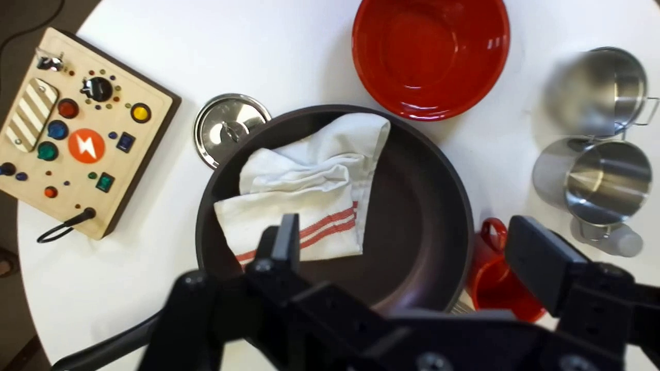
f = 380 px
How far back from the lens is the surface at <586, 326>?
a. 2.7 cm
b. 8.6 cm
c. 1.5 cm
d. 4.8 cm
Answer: b.
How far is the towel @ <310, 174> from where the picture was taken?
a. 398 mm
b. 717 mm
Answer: a.
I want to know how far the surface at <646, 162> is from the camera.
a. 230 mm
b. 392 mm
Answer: b.
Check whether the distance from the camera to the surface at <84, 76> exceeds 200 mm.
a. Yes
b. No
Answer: a.
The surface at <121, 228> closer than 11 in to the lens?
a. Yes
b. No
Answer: b.
